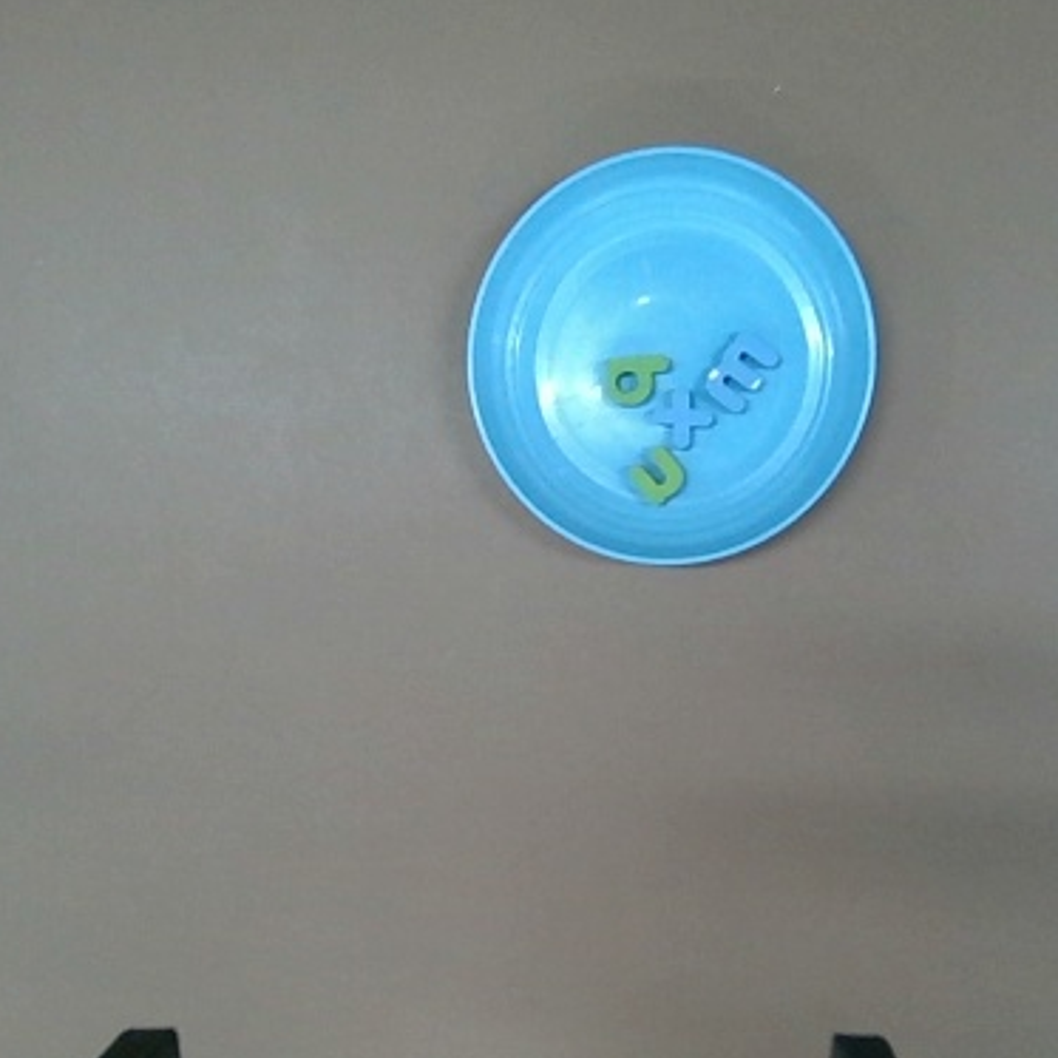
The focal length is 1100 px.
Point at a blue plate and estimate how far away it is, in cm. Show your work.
Location: (673, 350)
Endpoints: (672, 148), (672, 563)
Apparent span = 563 - 148 = 415 px
Actual span ≈ 19.9 cm
Distance from the camera = focal length · actual span / apparent span = 1100 · 19.9 / 415 = 52.7 cm
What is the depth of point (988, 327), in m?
0.550
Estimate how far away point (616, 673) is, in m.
0.589
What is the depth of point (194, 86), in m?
0.555
